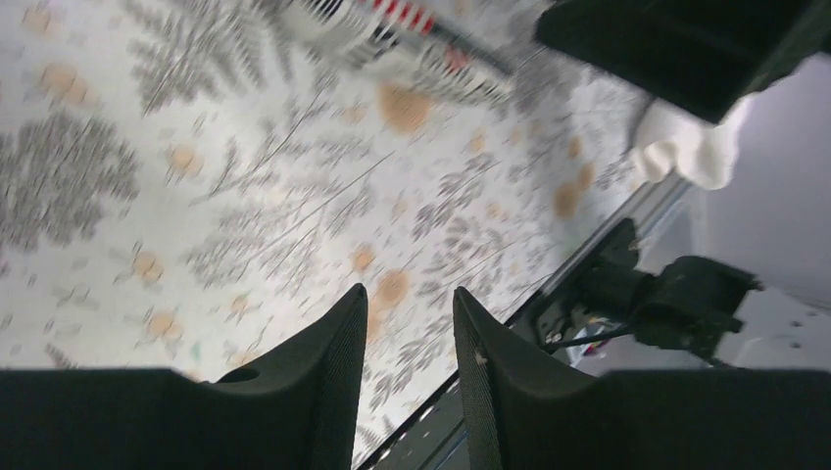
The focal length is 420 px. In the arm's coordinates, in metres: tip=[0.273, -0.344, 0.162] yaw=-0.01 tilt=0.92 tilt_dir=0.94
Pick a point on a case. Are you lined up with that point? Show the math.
Case: pixel (393, 28)
Where the gripper would land if lowered straight down: (269, 236)
Error right in the image ≈ 0.050 m
Error up in the image ≈ 0.118 m
Image right, in the arm's axes = (cos(yaw), sin(yaw)) = (cos(-0.01), sin(-0.01)) = (1.000, -0.010)
Image up, in the arm's axes = (-sin(yaw), cos(yaw)) = (0.010, 1.000)
Move = error right × image right + error up × image up = 0.050 × (1.000, -0.010) + 0.118 × (0.010, 1.000) = (0.051, 0.117) m
Goal = tip + move = (0.273, -0.344) + (0.051, 0.117) = (0.324, -0.227) m
Length of the move = √(0.051² + 0.117²) = 0.128 m
Lined up (within 0.02 m)? 0.128 ≥ 0.02, so no
